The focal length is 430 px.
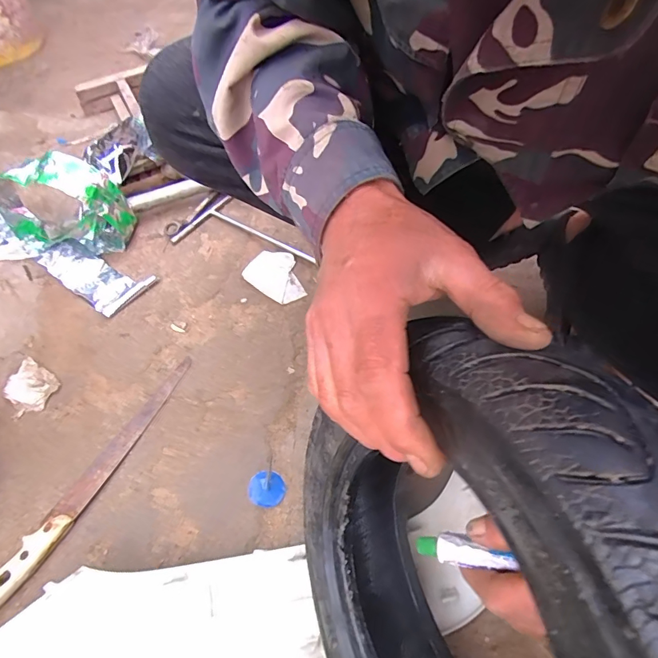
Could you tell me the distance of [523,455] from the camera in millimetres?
166

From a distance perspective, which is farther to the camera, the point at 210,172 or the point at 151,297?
the point at 151,297

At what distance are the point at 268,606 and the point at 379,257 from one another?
0.365 meters

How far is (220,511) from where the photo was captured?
1.524 ft

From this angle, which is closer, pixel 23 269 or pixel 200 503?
pixel 200 503

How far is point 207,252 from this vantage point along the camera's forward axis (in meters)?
0.696

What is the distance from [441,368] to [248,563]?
0.327 metres

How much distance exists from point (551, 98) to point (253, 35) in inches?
7.62

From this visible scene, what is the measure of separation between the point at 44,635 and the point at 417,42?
0.542 metres

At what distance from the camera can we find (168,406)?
0.536 metres

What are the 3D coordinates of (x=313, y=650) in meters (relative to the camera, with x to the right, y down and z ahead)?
(-0.014, 0.288, 0.384)

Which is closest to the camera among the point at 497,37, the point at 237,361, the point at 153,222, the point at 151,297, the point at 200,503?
the point at 497,37

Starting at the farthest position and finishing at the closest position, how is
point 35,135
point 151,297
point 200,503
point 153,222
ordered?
point 35,135 > point 153,222 > point 151,297 > point 200,503

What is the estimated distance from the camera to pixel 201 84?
35.4cm

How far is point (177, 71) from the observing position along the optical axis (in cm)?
38.3

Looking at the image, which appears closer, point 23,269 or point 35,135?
point 23,269

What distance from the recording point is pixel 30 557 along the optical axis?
43.1cm

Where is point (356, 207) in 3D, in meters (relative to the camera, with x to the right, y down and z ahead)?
(0.016, -0.068, 0.243)

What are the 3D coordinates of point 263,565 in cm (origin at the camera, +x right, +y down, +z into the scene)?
(-6.4, 23.3, 42.2)

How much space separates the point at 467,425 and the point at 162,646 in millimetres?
369

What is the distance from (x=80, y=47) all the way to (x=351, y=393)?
141.2 cm

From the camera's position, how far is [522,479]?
166 millimetres

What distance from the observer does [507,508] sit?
6.90 inches
